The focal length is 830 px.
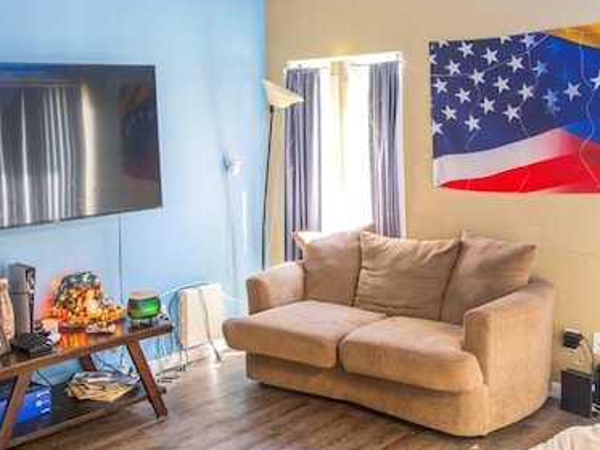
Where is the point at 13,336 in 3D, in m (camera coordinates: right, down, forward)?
(-1.32, 0.52, 3.80)

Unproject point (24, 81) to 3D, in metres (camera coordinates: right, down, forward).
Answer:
(-1.30, -0.68, 3.90)

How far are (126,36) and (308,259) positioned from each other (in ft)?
5.39

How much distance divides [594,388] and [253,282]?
72.3 inches

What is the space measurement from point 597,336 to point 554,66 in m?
1.38

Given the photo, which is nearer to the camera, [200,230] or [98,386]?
[98,386]

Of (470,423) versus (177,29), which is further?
(177,29)

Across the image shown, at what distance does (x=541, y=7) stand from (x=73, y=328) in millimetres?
2843

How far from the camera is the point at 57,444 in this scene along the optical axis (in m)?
3.80

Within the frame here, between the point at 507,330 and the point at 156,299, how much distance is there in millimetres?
1694

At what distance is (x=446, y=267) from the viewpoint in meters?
4.45

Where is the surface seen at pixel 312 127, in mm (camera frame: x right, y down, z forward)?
(80, -612, 5241)

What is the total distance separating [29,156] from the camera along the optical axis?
3.94 meters

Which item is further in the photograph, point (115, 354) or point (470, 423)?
point (115, 354)

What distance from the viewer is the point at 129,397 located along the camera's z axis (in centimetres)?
406

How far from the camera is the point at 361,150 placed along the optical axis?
511 centimetres

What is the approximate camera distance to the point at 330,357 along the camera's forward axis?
408cm

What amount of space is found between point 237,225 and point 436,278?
4.87ft

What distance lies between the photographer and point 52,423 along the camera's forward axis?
3.74 meters

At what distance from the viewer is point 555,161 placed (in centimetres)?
430

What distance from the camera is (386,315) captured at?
14.9 ft
